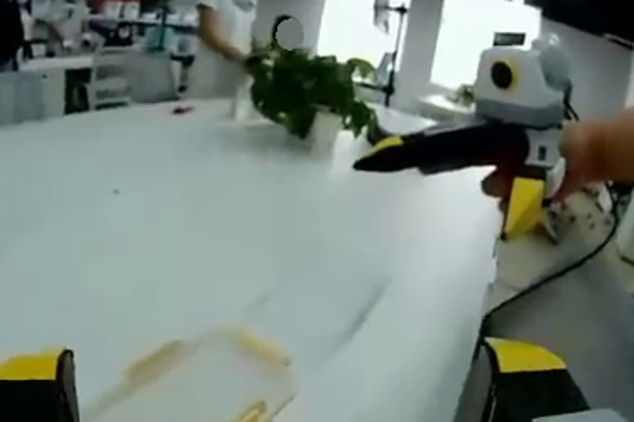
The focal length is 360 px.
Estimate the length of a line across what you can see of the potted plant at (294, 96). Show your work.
Actual size: about 33.0 cm
Opposite edges: (250, 88), (371, 112)
Size in pixels = sqrt((371 - 250)^2 + (112 - 88)^2) = 123 px
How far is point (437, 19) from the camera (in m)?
4.875
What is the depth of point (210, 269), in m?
0.438
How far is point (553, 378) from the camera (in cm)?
6.3
